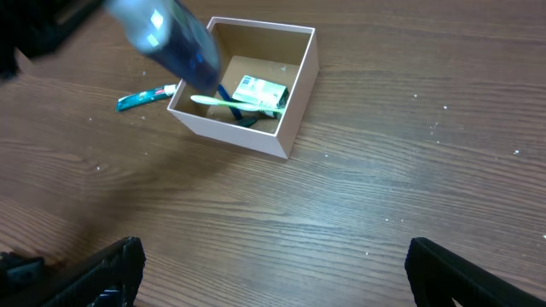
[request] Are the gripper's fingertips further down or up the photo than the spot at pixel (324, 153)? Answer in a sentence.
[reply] In the photo, the gripper's fingertips appear further down.
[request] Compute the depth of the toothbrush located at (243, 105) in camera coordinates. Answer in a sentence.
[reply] It's 47.4 cm away.
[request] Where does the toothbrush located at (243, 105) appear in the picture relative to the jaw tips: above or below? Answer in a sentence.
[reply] In the picture, the toothbrush located at (243, 105) is above the jaw tips.
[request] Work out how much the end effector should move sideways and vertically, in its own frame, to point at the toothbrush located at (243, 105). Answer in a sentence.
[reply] The gripper should go 4.9 cm to the left and 5.3 cm down.
